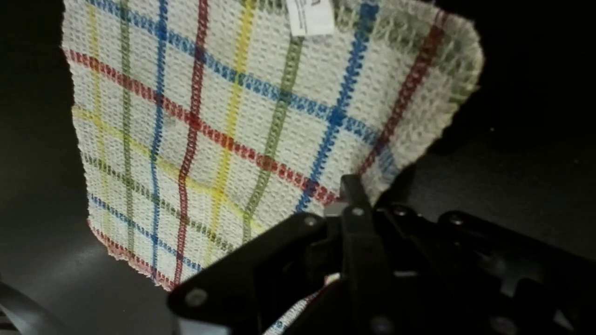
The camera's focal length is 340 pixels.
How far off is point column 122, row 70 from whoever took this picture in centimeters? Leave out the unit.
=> 22.5
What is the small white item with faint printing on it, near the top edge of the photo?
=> It appears to be a label tag.
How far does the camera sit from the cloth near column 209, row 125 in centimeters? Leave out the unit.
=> 21.0
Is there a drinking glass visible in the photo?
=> No, there is not.
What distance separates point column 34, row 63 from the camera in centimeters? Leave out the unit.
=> 26.5
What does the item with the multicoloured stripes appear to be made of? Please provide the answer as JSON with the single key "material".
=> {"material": "woven fabric"}
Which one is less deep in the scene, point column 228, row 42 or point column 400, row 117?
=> point column 400, row 117
